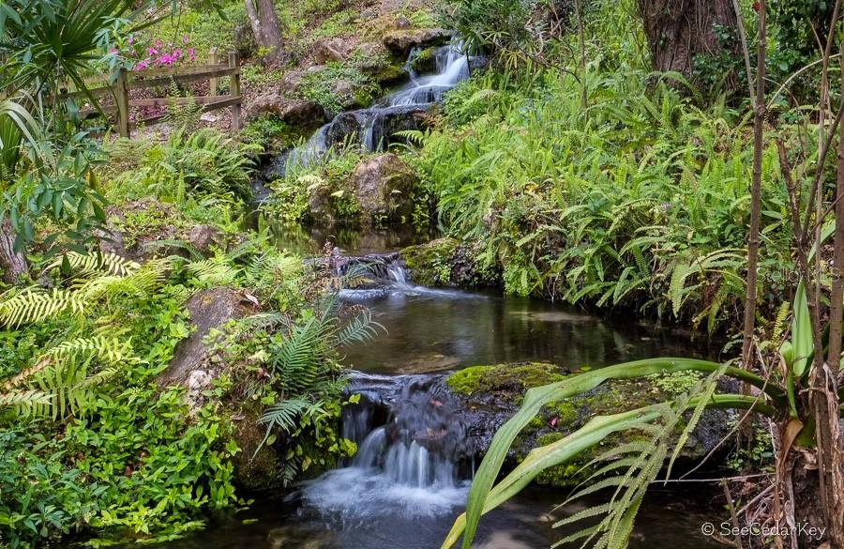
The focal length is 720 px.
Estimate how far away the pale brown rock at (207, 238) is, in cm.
606.2
